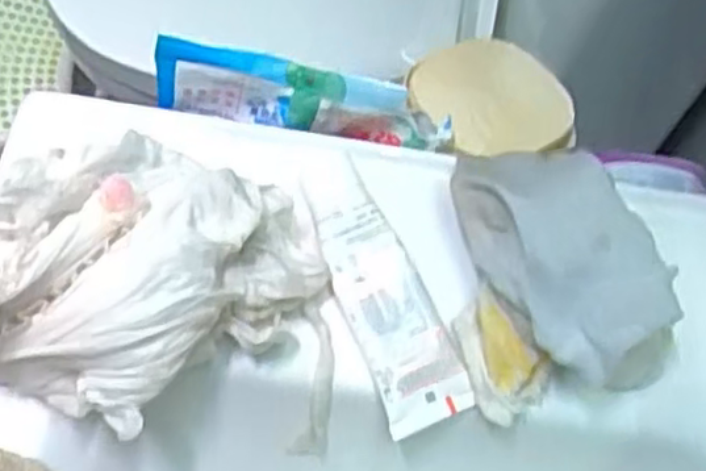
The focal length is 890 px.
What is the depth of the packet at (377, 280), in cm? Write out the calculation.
Edges: (328, 157), (436, 422)
True size ≈ 13.4 cm
Apparent size = √((436 - 328)² + (422 - 157)²) = 286 px
Distance from the camera = focal length × true size / apparent size = 890 × 13.4 / 286 = 41.7 cm
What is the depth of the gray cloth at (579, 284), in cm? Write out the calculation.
Edges: (462, 155), (629, 389)
True size ≈ 12.6 cm
Apparent size = √((629 - 462)² + (389 - 155)²) = 287 px
Distance from the camera = focal length × true size / apparent size = 890 × 12.6 / 287 = 39.1 cm
